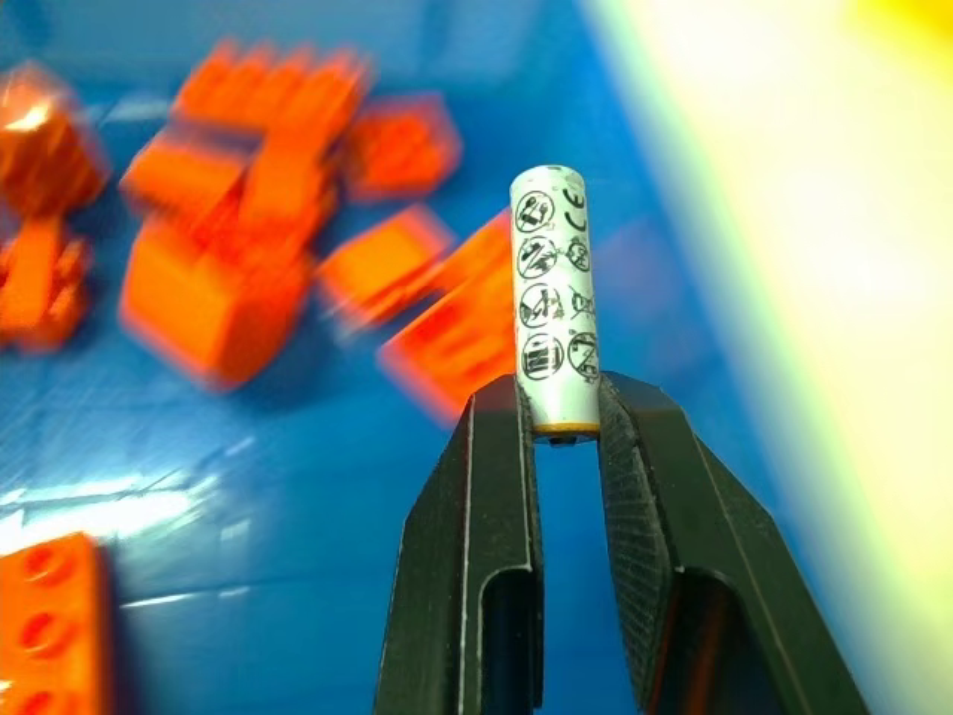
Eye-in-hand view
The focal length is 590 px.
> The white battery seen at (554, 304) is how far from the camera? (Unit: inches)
3.9 in
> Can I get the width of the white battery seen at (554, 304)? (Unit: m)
0.014 m
